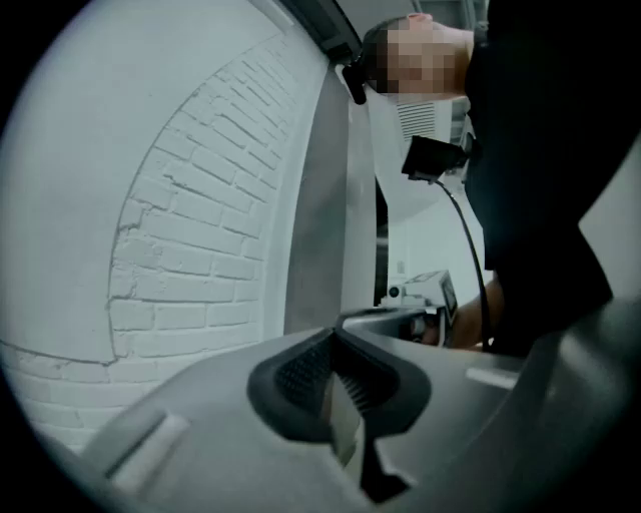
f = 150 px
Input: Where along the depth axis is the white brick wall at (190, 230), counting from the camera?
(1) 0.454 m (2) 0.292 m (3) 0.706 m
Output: (2)
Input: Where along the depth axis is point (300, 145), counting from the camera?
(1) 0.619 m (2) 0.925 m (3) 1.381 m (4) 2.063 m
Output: (1)
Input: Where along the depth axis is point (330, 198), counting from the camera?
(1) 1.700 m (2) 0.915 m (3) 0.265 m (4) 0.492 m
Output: (4)
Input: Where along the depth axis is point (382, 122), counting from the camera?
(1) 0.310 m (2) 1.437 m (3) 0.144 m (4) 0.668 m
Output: (2)
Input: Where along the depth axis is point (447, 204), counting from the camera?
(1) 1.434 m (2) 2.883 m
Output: (2)
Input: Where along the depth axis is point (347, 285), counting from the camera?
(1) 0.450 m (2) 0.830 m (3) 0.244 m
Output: (1)
